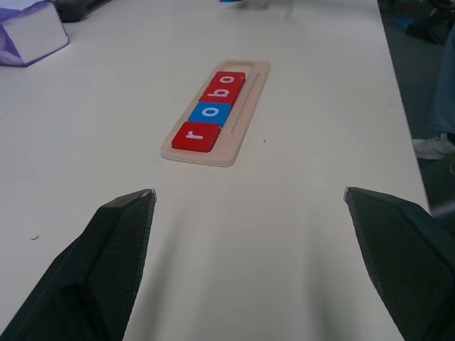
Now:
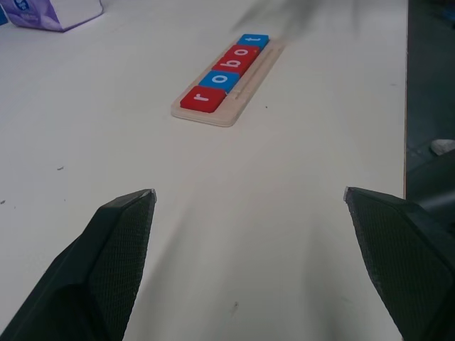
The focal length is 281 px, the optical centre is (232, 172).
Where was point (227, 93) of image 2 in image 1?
[221, 127]
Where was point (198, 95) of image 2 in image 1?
[190, 133]
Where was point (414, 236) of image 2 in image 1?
on the gripper
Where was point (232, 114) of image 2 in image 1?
[230, 150]
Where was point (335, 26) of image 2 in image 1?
[316, 45]
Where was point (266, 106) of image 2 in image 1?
[264, 139]
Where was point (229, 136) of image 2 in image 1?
[231, 177]
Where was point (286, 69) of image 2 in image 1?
[277, 94]
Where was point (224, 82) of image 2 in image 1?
[215, 114]
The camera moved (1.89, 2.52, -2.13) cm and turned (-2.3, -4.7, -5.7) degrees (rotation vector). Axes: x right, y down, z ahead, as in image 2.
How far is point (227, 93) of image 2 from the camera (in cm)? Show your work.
Same point in image 1: (221, 127)
Lens distortion: small
Corrected for the turn = (221, 127) rotated by (2.3, 4.7, 5.7) degrees = (249, 116)
Disparity in y = 116 - 93 = 23 px
Pixels from centre = 116 - 172 = -56 px
Depth = (focal length * move down - pixels from centre * move ahead) / disparity = (281 * 2.52 - (-56) * (-2.13)) / 23 = (708.12 - 119.28) / 23 = 588.84 / 23 = 25.6 cm
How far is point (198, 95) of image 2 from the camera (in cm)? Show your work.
Same point in image 1: (190, 133)
Lens distortion: small
Corrected for the turn = (190, 133) rotated by (2.3, 4.7, 5.7) degrees = (218, 119)
Disparity in y = 119 - 95 = 24 px
Pixels from centre = 119 - 172 = -53 px
Depth = (focal length * move down - pixels from centre * move ahead) / disparity = (281 * 2.52 - (-53) * (-2.13)) / 24 = (708.12 - 112.89) / 24 = 595.23 / 24 = 24.8 cm
